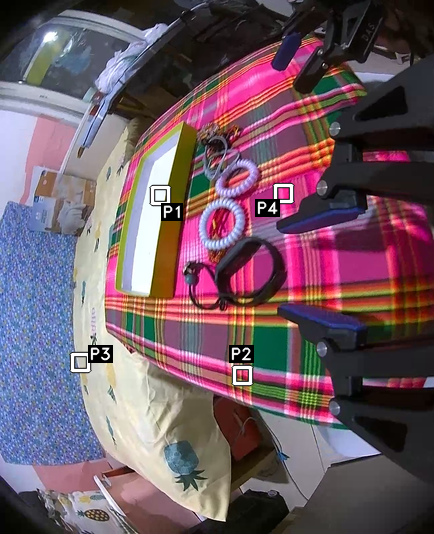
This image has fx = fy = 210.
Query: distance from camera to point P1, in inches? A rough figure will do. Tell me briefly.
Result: About 13 inches.
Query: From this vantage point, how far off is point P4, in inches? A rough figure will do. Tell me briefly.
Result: Maybe 7 inches.
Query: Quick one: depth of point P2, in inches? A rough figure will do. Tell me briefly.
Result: Roughly 7 inches from the viewpoint.
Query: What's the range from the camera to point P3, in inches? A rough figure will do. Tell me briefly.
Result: Around 37 inches.
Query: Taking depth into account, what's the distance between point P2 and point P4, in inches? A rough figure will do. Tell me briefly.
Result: approx 7 inches
